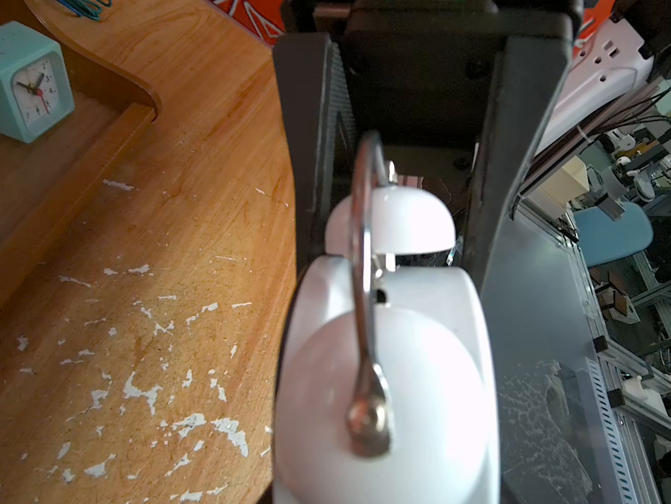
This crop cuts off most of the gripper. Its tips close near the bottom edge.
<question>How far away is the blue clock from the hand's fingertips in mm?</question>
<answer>370</answer>
